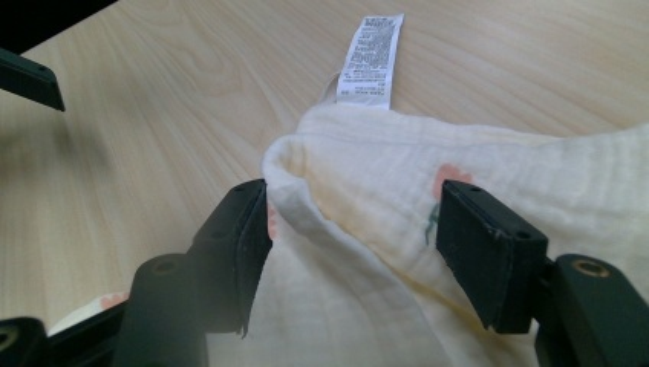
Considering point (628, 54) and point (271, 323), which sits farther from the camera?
point (628, 54)

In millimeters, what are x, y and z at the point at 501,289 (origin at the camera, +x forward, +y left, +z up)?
(69, -37, -22)

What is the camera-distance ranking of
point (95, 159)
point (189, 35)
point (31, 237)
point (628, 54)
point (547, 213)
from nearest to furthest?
point (547, 213) < point (628, 54) < point (31, 237) < point (95, 159) < point (189, 35)

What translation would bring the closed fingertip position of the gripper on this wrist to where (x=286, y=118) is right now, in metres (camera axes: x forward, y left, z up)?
(0.084, 0.031, 0.045)

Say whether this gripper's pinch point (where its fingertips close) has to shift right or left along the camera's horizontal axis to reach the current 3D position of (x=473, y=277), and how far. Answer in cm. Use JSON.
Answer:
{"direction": "right", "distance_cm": 2.7}

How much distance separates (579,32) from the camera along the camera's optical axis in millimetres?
181

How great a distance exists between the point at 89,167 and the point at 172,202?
7.9 centimetres

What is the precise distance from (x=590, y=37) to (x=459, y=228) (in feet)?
0.552

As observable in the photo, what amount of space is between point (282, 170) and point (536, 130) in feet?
0.396

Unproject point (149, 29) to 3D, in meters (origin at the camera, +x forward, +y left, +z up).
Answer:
(0.297, 0.157, 0.138)

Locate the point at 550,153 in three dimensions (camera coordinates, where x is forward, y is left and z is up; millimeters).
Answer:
(135, -93, 12)

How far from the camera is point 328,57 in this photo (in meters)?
0.217

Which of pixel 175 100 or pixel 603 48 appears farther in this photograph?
pixel 175 100

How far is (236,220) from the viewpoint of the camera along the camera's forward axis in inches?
2.98

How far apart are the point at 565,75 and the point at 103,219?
0.261 meters

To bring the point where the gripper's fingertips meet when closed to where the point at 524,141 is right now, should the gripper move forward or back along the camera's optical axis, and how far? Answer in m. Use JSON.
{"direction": "forward", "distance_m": 0.041}

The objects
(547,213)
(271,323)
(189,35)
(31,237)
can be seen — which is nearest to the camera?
(547,213)

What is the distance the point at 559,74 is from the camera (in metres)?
0.169

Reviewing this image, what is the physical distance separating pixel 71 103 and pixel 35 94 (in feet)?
0.275

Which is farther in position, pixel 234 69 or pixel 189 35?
pixel 189 35

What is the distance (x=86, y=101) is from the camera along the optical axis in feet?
0.850

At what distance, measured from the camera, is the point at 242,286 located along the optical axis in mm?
73

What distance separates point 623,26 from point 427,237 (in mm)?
175

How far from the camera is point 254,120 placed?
0.203 metres

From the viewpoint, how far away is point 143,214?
18.3 centimetres

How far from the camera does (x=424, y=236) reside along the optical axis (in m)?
0.107

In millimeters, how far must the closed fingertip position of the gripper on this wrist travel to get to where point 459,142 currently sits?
77
